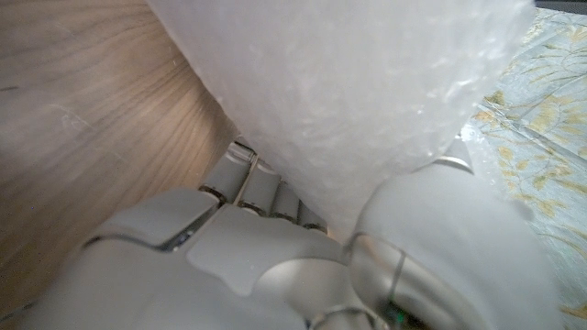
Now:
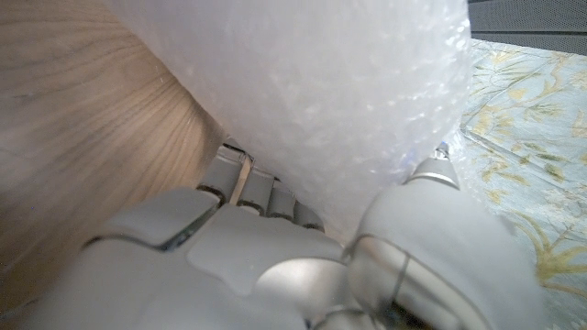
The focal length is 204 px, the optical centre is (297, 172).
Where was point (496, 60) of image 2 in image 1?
[574, 37]
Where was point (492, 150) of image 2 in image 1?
[551, 152]
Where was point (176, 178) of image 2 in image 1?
[181, 171]
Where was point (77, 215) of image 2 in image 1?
[64, 219]
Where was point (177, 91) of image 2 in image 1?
[190, 75]
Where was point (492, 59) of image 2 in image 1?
[568, 36]
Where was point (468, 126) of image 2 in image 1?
[523, 120]
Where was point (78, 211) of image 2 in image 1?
[66, 214]
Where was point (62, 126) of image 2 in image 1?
[55, 119]
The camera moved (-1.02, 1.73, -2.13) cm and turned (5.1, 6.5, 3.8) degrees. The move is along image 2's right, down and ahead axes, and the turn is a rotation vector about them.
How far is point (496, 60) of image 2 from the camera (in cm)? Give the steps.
Same point in image 1: (574, 37)
Lens distortion: small, but non-square pixels can throw off triangulation
Depth ≈ 65.8 cm
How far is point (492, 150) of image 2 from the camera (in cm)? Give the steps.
Same point in image 1: (551, 152)
Lens distortion: small
Without the rotation = (551, 152) rotated by (-5.1, -6.5, -3.8) degrees = (497, 158)
Shift in y = 158 - 150 = 8 px, too small to triangulate
Depth ≈ 49.3 cm
